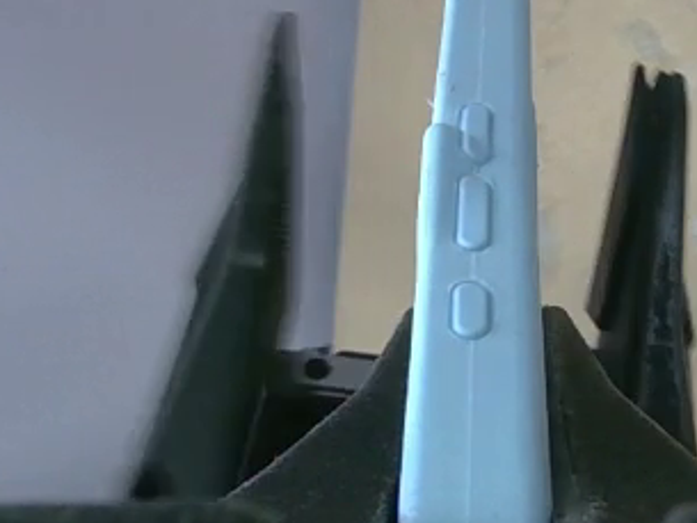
Input: how about the spot at pixel (117, 318), is it farther than 31 cm from the camera
True or false?
Output: true
Input: Along the viewing direction, how far away is the spot at pixel (499, 364)? Answer in a sentence.
Output: The depth is 8.9 cm.
Input: Find the depth of the spot at pixel (631, 430). Tell me briefly.
Output: 9.3 cm, roughly.
Input: How far is the spot at pixel (117, 318) from the spot at pixel (499, 364)? Tell me briefly.
Output: Approximately 63.9 cm.
Input: What depth would a depth sensor at the camera report for the spot at pixel (636, 444)? Tell me briefly.
Output: Maybe 9.0 cm.
